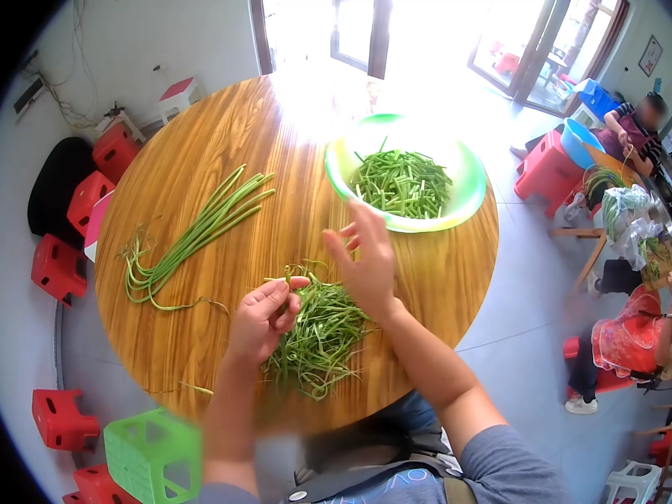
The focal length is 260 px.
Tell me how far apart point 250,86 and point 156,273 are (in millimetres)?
680

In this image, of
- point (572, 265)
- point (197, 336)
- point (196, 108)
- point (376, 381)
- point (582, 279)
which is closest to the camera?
point (376, 381)

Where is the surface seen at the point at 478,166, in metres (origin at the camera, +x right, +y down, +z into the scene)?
(0.267, -0.167, 0.416)

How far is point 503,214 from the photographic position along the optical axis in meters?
1.305

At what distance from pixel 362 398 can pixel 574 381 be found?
1.343 metres

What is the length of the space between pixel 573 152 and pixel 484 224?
46.87 inches

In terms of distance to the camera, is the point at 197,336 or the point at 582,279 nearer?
the point at 197,336

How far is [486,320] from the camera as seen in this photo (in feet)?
3.578

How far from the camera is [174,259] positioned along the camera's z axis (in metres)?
0.455

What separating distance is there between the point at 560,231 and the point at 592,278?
419 mm

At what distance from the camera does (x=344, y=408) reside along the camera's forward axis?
0.337 meters

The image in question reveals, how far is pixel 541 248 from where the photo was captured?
1.198 m

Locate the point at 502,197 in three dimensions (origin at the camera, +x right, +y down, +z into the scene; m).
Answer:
(1.034, -0.355, 1.347)

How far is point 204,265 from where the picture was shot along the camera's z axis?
451 millimetres

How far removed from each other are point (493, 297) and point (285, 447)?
1.160 metres

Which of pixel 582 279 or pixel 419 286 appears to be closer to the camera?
pixel 419 286

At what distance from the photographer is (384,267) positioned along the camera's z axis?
0.293m

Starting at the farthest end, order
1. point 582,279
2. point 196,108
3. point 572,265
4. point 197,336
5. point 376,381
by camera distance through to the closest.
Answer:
1. point 572,265
2. point 582,279
3. point 196,108
4. point 197,336
5. point 376,381

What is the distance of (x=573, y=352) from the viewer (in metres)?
0.829

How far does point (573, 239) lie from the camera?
3.933 feet

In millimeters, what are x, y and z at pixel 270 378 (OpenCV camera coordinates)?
(-107, 196, 360)

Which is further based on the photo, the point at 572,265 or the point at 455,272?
the point at 572,265

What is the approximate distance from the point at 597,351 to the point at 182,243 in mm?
1549
